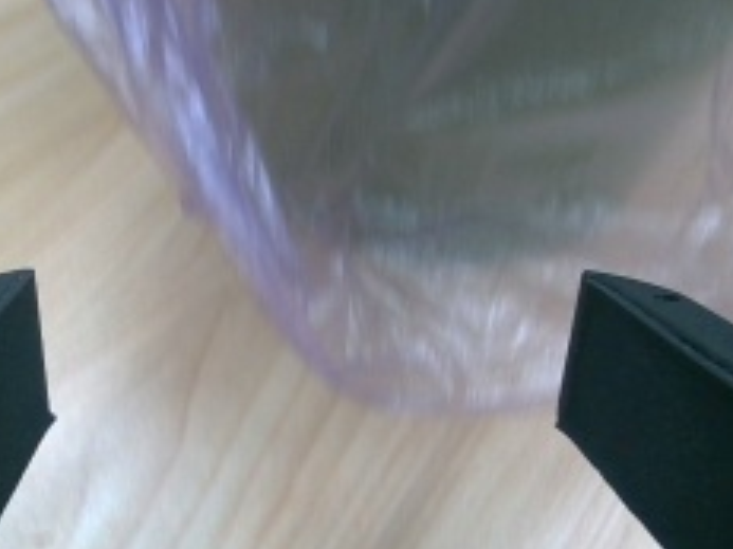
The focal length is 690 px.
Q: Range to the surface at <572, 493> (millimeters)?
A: about 186 millimeters
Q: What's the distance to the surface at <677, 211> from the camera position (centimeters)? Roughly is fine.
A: about 25 centimeters
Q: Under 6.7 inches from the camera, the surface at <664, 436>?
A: yes
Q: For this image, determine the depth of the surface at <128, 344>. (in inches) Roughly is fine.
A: about 8 inches
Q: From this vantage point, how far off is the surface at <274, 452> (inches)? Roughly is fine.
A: about 7 inches
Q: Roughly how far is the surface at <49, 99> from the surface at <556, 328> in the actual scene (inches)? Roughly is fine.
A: about 8 inches
